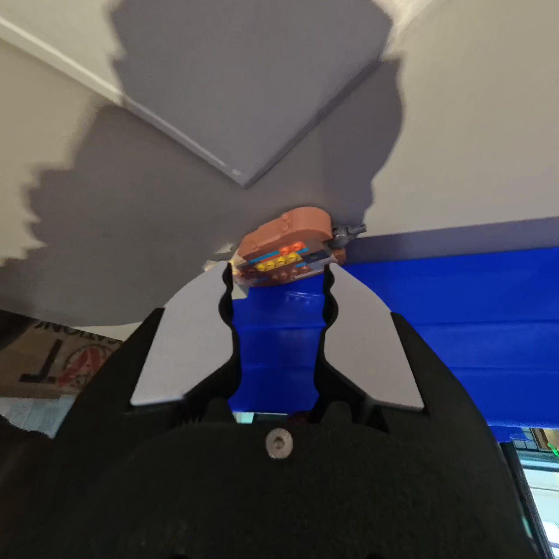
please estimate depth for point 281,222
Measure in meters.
0.131
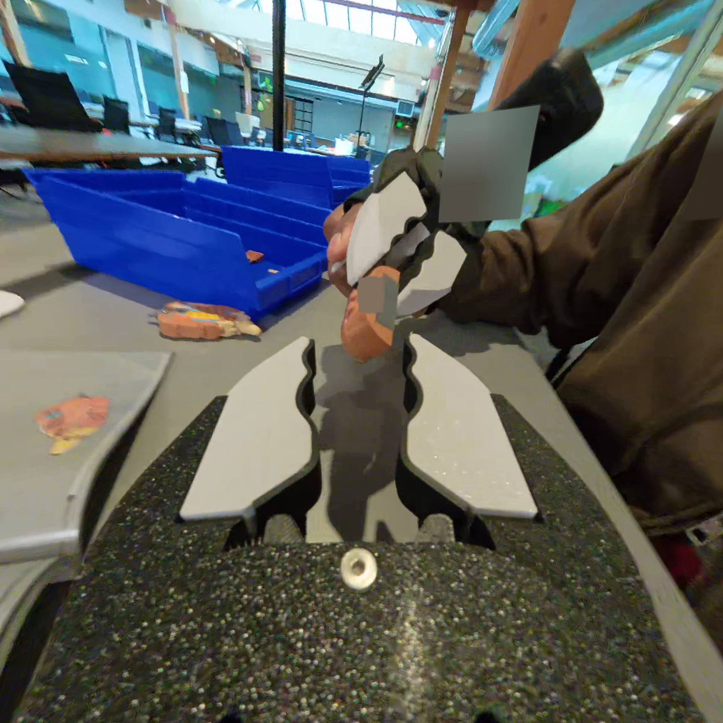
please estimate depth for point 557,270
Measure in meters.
0.349
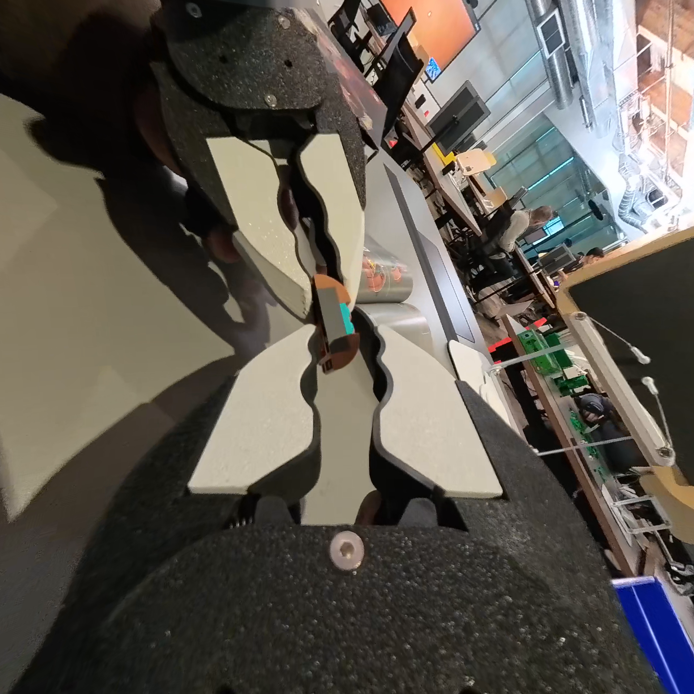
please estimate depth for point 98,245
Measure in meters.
0.160
